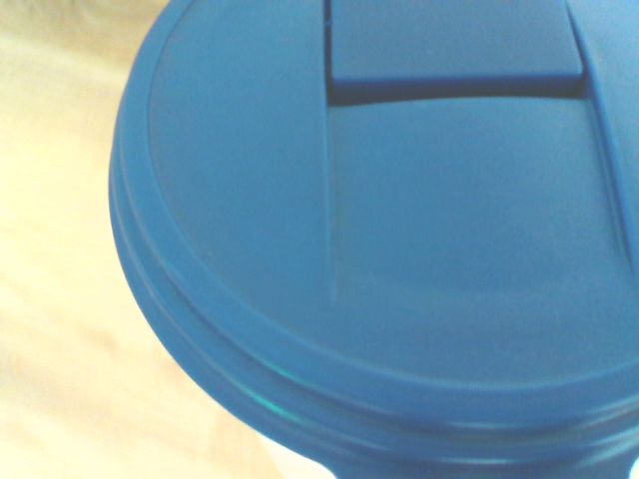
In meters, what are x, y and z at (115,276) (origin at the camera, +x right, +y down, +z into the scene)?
(-0.115, 0.024, 0.340)

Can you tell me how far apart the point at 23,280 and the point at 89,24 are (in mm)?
156

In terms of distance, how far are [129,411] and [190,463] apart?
0.141 feet

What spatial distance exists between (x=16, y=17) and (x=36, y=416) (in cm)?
23.1

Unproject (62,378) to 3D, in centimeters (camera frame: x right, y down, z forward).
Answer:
(-13.9, 7.8, 32.8)

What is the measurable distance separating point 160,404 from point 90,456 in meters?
0.04

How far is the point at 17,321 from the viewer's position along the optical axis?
332 mm

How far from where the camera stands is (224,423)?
1.078 feet

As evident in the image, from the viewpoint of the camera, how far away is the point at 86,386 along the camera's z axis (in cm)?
32.9

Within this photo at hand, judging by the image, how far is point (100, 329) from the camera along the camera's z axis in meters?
0.33

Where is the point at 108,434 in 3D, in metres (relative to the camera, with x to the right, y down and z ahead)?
(-0.113, 0.107, 0.325)

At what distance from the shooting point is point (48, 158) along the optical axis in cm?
35.0

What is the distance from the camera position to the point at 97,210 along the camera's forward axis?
34.6 cm

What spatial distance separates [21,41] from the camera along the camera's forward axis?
0.36m

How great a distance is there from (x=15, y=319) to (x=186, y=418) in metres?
0.11

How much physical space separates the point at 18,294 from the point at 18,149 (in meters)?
0.08

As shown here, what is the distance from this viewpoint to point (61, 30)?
363 mm

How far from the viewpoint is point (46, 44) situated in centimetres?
36.1
